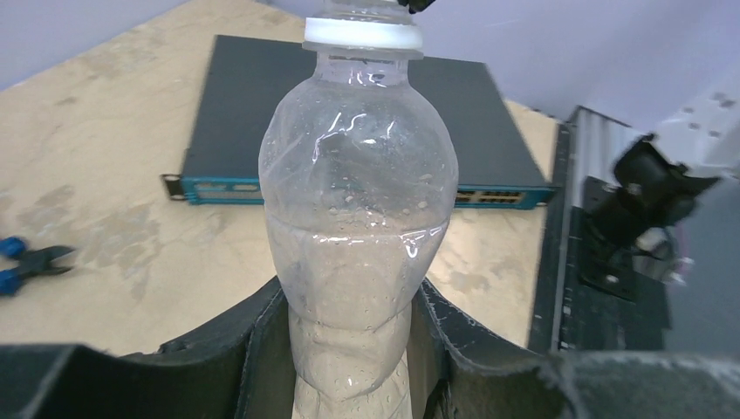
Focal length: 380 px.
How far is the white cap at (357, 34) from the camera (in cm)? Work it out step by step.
Real span: about 2.8 cm
Edges: (305, 30), (422, 39)
Apparent span = sqrt((422 - 305)^2 + (39 - 30)^2) = 117 px
Distance = focal length * real span / apparent span = 380 * 2.8 / 117 = 9.1 cm
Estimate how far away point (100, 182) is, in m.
0.419
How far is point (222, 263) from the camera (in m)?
0.388
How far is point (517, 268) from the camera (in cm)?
45.5
